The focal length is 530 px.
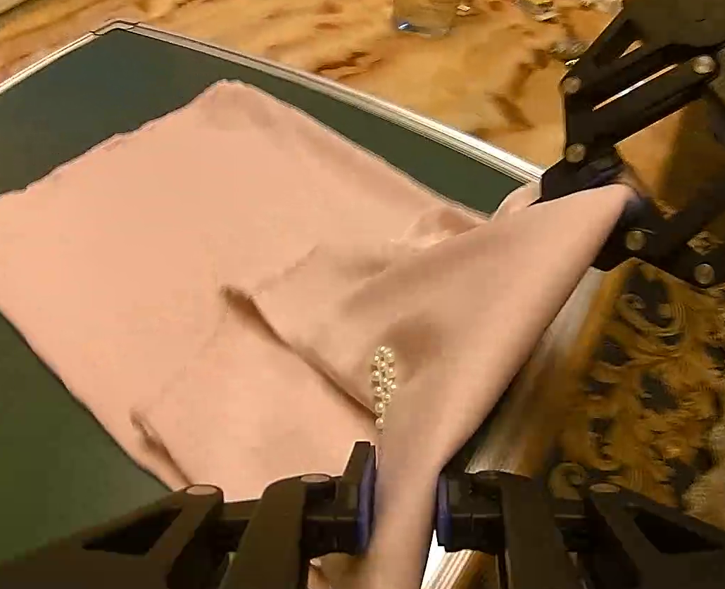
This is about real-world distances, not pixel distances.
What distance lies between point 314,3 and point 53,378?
1.841 feet

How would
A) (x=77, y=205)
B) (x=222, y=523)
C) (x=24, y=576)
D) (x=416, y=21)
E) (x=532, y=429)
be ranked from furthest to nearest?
(x=416, y=21) → (x=77, y=205) → (x=532, y=429) → (x=222, y=523) → (x=24, y=576)

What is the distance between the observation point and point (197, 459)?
21.3 cm

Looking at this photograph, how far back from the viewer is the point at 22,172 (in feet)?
1.18

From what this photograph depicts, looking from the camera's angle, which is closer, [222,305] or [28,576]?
[28,576]

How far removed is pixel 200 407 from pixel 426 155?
0.25 m

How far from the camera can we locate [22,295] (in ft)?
0.88

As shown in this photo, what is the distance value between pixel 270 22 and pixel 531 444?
550 mm

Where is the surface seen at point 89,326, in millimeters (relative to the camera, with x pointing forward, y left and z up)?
(258, 149, -16)

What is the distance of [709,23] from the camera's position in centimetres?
12.7

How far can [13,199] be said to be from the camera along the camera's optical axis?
32.7cm

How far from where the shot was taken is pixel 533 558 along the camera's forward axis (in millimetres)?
67

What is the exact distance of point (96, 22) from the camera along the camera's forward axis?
57.7 centimetres

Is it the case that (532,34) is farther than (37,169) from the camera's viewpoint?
Yes

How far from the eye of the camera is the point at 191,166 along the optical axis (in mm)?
339

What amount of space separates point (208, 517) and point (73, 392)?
0.20m

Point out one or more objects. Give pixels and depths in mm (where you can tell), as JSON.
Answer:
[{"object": "small pearl ornament", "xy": [383, 381]}, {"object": "patterned rug", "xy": [642, 373], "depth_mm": 864}, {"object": "pink garment", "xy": [172, 232], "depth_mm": 302}]

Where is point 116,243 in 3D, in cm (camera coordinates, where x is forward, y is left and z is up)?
(29.5, 15.0, 3.2)
